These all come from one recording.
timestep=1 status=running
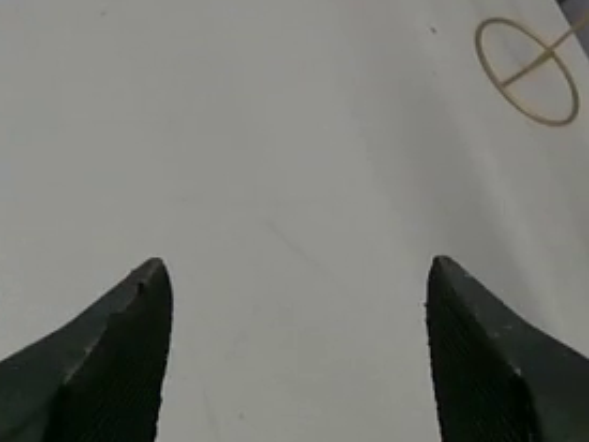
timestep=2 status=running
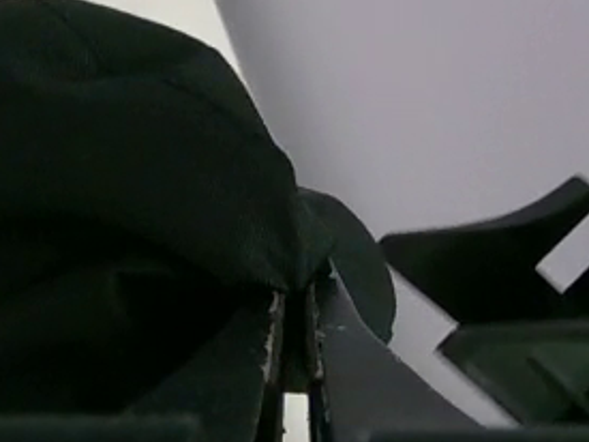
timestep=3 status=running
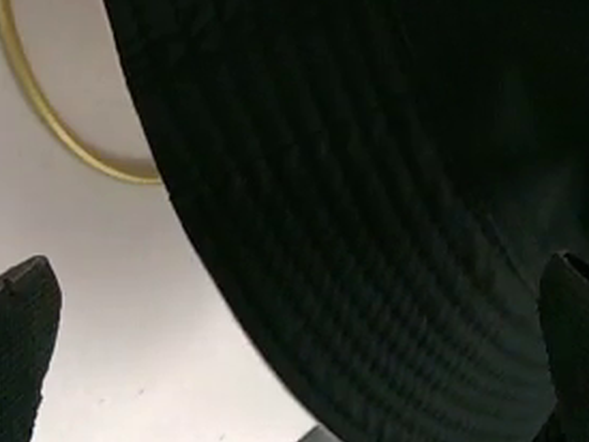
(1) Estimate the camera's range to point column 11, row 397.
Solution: about 12.7cm
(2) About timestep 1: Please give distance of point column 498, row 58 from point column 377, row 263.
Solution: about 35.7cm
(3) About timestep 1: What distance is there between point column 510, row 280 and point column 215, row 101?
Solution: about 29.5cm
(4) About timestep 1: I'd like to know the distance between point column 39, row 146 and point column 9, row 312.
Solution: about 11.7cm
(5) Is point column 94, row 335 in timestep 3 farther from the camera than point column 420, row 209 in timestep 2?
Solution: nope
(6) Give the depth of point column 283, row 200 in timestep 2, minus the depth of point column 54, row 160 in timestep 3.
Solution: -12.3cm
